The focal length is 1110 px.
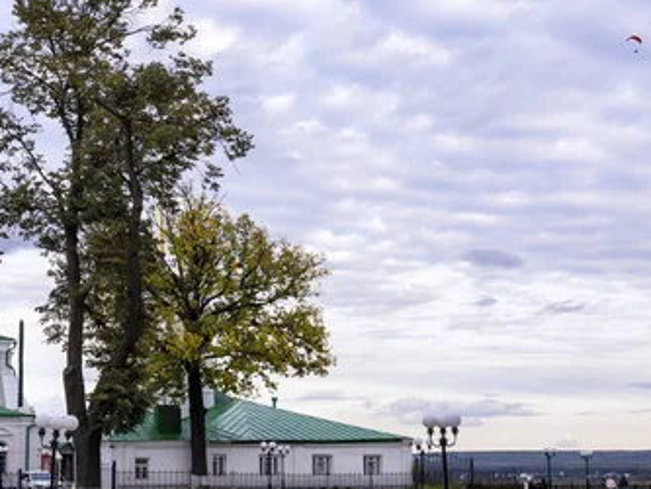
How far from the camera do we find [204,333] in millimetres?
50581

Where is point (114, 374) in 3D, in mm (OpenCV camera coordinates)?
(-6553, 4038, 34282)

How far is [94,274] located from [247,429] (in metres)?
26.5

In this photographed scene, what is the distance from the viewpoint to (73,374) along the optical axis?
34286 mm

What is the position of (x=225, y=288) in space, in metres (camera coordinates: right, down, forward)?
(-4.68, 2.06, 52.10)

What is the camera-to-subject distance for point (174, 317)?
2011 inches

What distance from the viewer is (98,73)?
114 ft

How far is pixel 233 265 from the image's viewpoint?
170ft

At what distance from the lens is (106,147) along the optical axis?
3530 centimetres

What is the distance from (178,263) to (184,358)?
4.87 metres

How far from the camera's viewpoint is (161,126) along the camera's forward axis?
34143 mm

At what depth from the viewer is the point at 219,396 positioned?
220ft

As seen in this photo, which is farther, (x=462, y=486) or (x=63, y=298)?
(x=462, y=486)

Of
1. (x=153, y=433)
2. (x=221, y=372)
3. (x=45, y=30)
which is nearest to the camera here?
(x=45, y=30)

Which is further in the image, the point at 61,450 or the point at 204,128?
the point at 61,450

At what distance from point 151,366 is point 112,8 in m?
18.3

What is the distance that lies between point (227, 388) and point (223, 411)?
1388 cm

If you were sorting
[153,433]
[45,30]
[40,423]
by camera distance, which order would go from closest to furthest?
[40,423] < [45,30] < [153,433]

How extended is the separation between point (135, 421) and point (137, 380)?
5266 millimetres

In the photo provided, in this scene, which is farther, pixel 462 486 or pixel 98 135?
pixel 462 486

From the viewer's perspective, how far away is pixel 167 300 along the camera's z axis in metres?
52.5

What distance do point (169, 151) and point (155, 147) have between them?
0.67 m

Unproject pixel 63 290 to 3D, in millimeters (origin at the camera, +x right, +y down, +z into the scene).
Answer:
(-9198, 1616, 38655)
